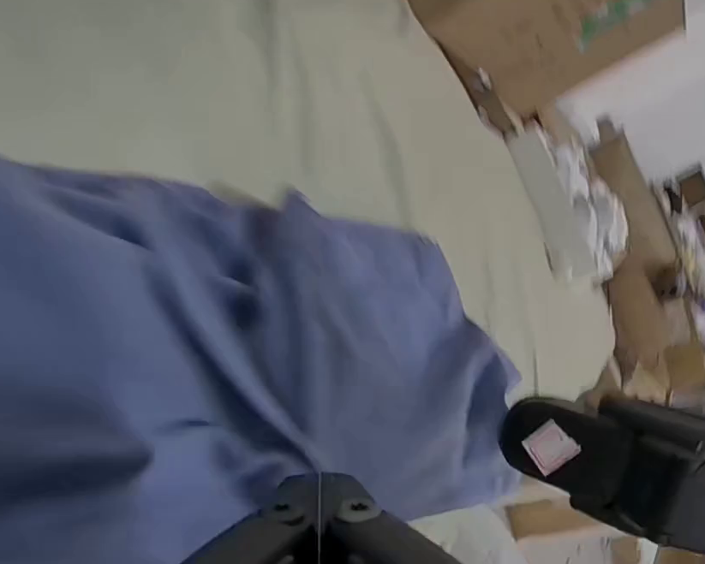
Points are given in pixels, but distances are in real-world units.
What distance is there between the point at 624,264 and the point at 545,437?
154.9 cm

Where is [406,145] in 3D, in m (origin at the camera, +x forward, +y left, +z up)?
(0.425, -0.049, 0.123)

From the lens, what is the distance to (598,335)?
84.5 centimetres

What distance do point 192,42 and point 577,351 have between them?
0.639m

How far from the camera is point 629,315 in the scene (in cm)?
144.9

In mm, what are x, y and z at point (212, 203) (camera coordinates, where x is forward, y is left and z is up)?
(206, 61, 35)

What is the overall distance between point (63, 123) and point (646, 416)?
265 millimetres

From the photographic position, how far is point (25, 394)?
0.113 meters

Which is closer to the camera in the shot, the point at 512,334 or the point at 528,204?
the point at 512,334

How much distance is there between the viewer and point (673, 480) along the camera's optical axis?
5.96 inches

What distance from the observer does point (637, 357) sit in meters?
1.440

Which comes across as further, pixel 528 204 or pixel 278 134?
pixel 528 204

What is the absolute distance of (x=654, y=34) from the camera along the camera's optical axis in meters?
0.889

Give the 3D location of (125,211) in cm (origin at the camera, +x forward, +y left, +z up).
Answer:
(16.5, 8.3, 2.6)

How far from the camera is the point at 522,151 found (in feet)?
2.659

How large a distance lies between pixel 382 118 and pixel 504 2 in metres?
0.496

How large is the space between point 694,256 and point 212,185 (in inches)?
117.51

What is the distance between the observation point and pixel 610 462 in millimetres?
177

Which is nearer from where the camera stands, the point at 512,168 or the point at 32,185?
the point at 32,185

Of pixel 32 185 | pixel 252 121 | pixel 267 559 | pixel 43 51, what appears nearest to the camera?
pixel 267 559

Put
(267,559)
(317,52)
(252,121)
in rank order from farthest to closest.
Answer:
1. (317,52)
2. (252,121)
3. (267,559)

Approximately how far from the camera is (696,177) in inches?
97.28

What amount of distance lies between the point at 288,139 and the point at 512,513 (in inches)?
50.95
